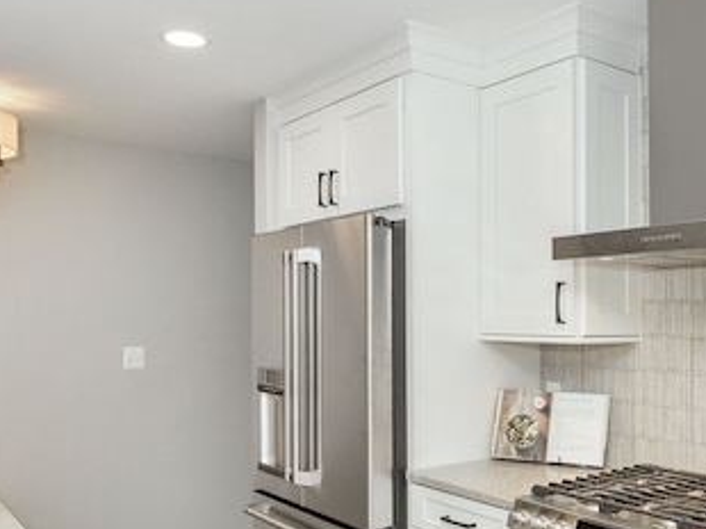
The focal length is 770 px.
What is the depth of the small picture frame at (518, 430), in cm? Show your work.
Endpoints: (521, 388), (521, 461)
True size ≈ 26.3 cm
Size in the image = 461 − 388 = 73 px
Distance from the camera = focal length × true size ÷ size in the image = 770 × 26.3 ÷ 73 = 277.4 cm
